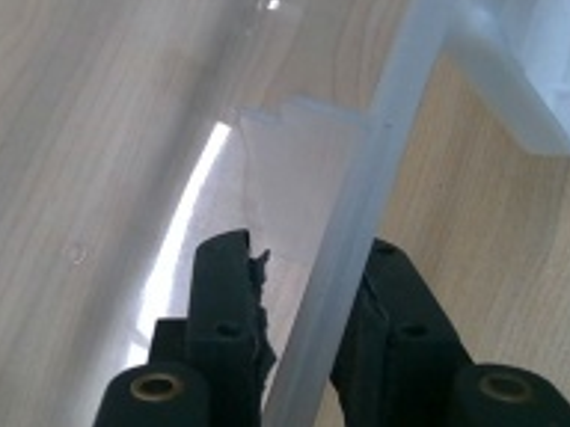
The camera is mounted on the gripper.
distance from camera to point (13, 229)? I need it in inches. 7.2
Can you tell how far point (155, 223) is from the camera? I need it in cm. 18.3
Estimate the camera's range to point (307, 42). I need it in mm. 198
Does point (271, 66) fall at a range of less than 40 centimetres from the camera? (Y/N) Y.
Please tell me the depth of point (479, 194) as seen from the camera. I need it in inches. 7.2
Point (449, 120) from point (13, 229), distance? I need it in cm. 13.0
